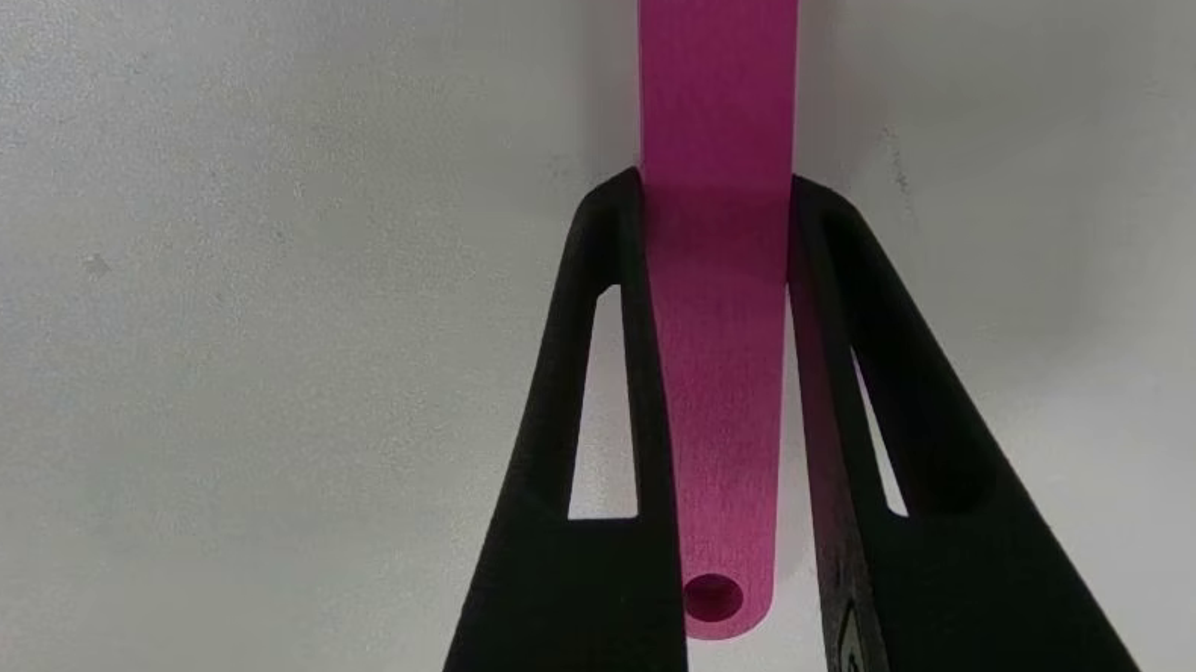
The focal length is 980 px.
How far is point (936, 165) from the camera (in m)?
0.125
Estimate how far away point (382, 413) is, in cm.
13.8
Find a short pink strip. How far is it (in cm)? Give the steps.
Position in the image: (718, 15)
Edges: (641, 177), (791, 177)
Size in the image = 791 - 641 = 150 px
Real size ~ 1.7 cm
Distance from the camera = focal length * real size / size in the image = 980 * 1.7 / 150 = 11.1 cm
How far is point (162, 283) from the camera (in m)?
0.130
